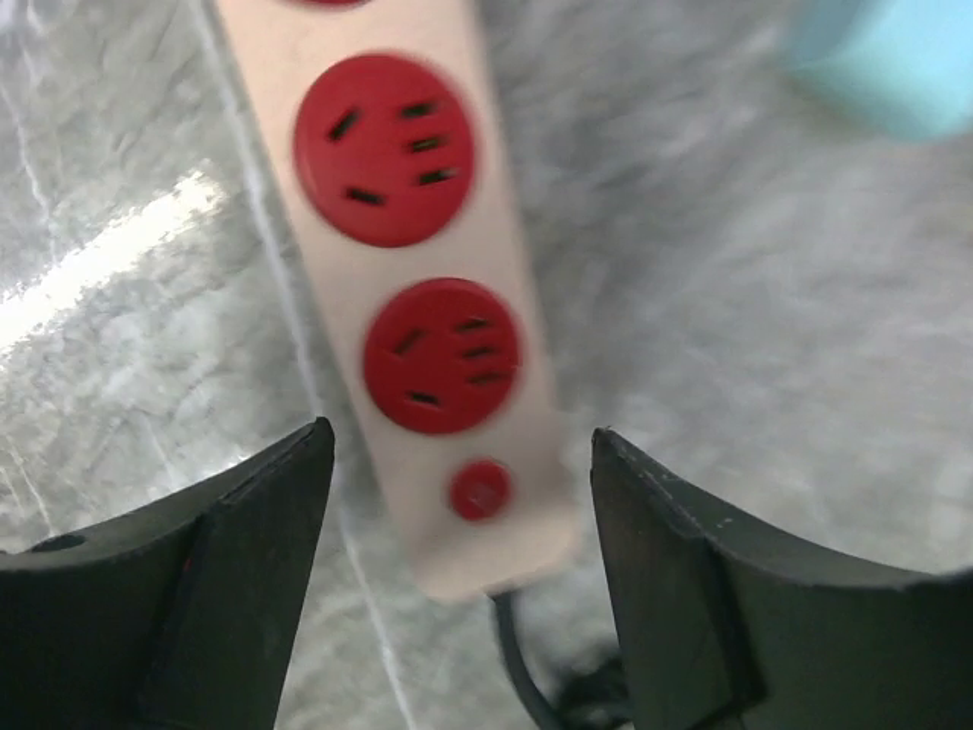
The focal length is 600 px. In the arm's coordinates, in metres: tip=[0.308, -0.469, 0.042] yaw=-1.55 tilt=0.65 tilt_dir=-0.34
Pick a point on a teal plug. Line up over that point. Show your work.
Teal plug: pixel (887, 60)
Where the gripper would land: (460, 439)
Gap right in the image ≈ 0.100 m
Gap up in the image ≈ 0.090 m
Image right, in the arm's axes = (cos(yaw), sin(yaw)) = (cos(-1.55), sin(-1.55)) = (0.021, -1.000)
Image up, in the arm's axes = (-sin(yaw), cos(yaw)) = (1.000, 0.021)
Move = gap right · image right + gap up · image up = 0.100 · (0.021, -1.000) + 0.090 · (1.000, 0.021) = (0.092, -0.098) m
Target = tip + move = (0.308, -0.469) + (0.092, -0.098) = (0.400, -0.567) m
Distance to move = √(0.092² + (-0.098)²) = 0.134 m
Lined up before the move (within 0.02 m)? 0.134 ≥ 0.02, so no
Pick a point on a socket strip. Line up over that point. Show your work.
Socket strip: pixel (285, 41)
Where the gripper would land: (460, 439)
Gap right in the image ≈ -0.034 m
Gap up in the image ≈ 0.086 m
Image right, in the arm's axes = (cos(yaw), sin(yaw)) = (cos(-1.55), sin(-1.55)) = (0.021, -1.000)
Image up, in the arm's axes = (-sin(yaw), cos(yaw)) = (1.000, 0.021)
Move = gap right · image right + gap up · image up = -0.034 · (0.021, -1.000) + 0.086 · (1.000, 0.021) = (0.085, 0.036) m
Target = tip + move = (0.308, -0.469) + (0.085, 0.036) = (0.393, -0.433) m
Distance to move = √(0.085² + 0.036²) = 0.092 m
Lined up before the move (within 0.02 m)? 0.092 ≥ 0.02, so no
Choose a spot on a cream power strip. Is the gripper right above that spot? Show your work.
Cream power strip: pixel (370, 92)
Where the gripper would land: (460, 439)
Gap right in the image ≈ -0.019 m
Gap up in the image ≈ 0.077 m
Image right, in the arm's axes = (cos(yaw), sin(yaw)) = (cos(-1.55), sin(-1.55)) = (0.021, -1.000)
Image up, in the arm's axes = (-sin(yaw), cos(yaw)) = (1.000, 0.021)
Move = gap right · image right + gap up · image up = -0.019 · (0.021, -1.000) + 0.077 · (1.000, 0.021) = (0.077, 0.021) m
Target = tip + move = (0.308, -0.469) + (0.077, 0.021) = (0.385, -0.448) m
Distance to move = √(0.077² + 0.021²) = 0.080 m
Lined up (within 0.02 m)? 0.080 ≥ 0.02, so no
